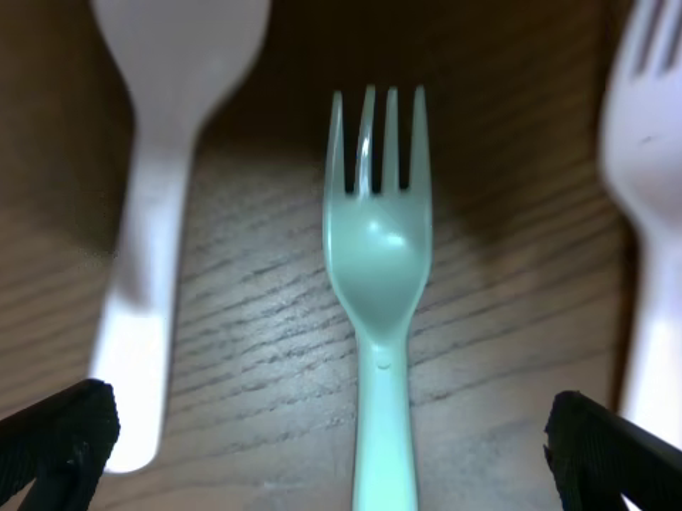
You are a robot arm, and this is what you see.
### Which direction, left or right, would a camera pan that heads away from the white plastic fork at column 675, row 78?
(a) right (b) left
b

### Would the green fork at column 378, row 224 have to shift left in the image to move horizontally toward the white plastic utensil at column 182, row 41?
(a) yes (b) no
a

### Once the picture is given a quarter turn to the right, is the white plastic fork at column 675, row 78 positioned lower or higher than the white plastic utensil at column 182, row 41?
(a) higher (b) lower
b

